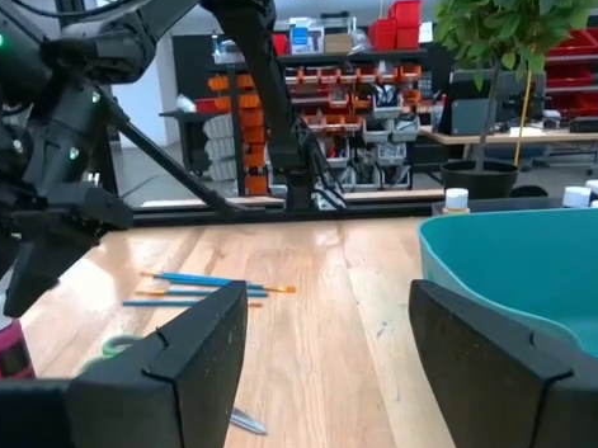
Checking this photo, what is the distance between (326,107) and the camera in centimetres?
230.3

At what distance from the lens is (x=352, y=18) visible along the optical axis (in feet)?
7.637

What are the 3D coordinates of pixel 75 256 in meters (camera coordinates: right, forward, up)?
(-0.171, 0.308, -0.025)

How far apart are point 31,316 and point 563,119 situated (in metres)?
2.933

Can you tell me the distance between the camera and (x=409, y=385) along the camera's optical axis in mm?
345

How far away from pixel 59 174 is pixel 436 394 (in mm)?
302

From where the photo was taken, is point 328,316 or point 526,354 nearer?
point 526,354

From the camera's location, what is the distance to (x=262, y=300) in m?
0.485

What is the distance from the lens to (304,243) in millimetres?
648

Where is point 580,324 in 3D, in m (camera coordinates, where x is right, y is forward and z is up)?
(0.265, 0.392, -0.095)

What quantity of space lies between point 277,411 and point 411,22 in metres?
2.293

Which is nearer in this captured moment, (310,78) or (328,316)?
(328,316)

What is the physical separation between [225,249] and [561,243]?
1.438 ft

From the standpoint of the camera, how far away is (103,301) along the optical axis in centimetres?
49.2

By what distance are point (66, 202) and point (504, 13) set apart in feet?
1.928

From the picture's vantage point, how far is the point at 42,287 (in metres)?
0.295

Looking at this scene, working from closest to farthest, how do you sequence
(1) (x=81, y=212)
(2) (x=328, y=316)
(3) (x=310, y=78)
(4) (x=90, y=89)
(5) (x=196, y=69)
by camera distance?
(1) (x=81, y=212) < (4) (x=90, y=89) < (2) (x=328, y=316) < (3) (x=310, y=78) < (5) (x=196, y=69)

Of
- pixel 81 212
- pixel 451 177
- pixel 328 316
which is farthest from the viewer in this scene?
pixel 451 177

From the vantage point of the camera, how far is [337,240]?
65.5 centimetres

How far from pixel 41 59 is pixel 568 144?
98.98 inches

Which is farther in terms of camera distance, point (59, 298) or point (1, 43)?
point (59, 298)

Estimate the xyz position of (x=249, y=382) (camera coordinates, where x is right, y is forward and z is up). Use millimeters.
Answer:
(-43, 354, -137)

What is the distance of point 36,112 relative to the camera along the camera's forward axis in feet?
1.053
